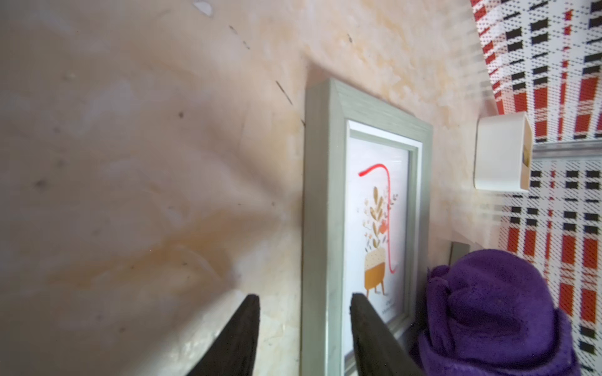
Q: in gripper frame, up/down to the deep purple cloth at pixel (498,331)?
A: down: 5.7 cm
